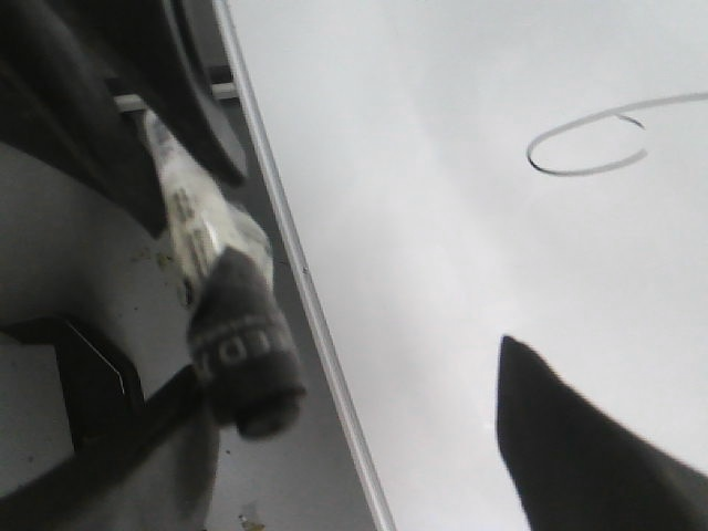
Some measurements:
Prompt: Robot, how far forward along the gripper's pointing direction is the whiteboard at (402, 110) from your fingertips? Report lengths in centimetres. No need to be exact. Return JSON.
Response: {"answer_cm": 30}

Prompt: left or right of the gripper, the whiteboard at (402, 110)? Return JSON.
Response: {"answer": "right"}

